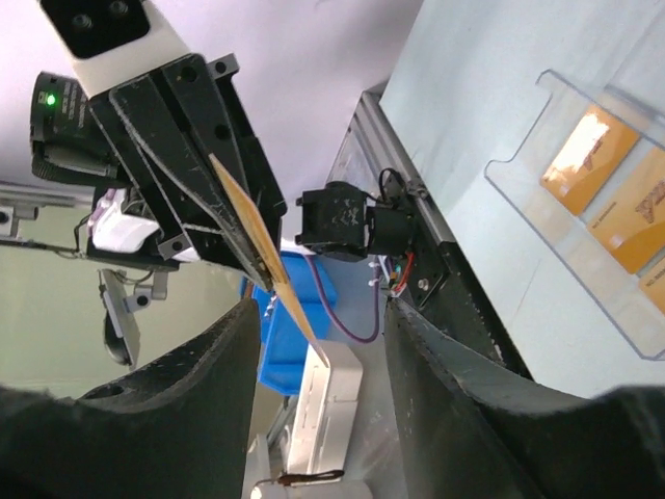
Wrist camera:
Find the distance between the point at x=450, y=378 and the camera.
8.0 cm
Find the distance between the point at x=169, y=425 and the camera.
6.1 cm
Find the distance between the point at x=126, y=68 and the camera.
22.3 cm
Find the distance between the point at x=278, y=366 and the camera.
83.5 cm
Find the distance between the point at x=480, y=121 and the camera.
49.2 cm
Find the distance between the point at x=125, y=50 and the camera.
22.5 cm
